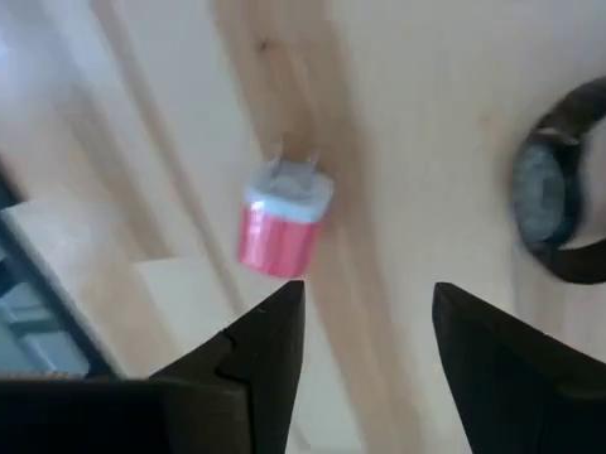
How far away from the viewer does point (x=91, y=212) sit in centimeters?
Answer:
20.0
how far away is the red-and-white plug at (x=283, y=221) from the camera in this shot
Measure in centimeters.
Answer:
14.2
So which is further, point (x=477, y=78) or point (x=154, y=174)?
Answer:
point (x=154, y=174)
